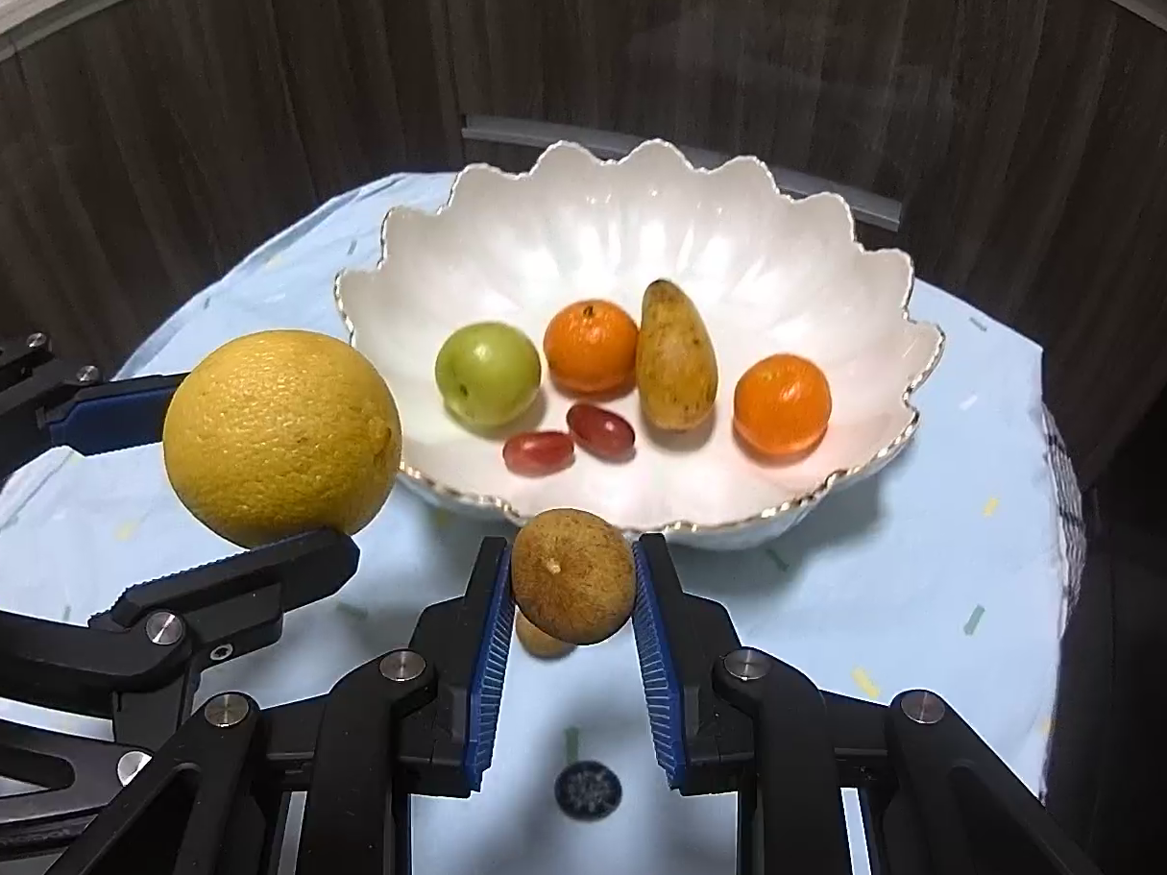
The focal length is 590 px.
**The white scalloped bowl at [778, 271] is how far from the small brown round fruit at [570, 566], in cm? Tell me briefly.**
Around 27.3 centimeters.

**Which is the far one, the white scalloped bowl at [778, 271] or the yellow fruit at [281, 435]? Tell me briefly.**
The farther one is the white scalloped bowl.

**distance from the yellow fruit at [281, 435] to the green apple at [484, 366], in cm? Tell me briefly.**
About 14.8 centimeters.

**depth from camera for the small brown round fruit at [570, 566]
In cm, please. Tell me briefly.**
10.5 centimeters or so.

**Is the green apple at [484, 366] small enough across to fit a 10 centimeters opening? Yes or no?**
Yes.

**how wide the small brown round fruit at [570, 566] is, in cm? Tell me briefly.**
2.3 centimeters wide.

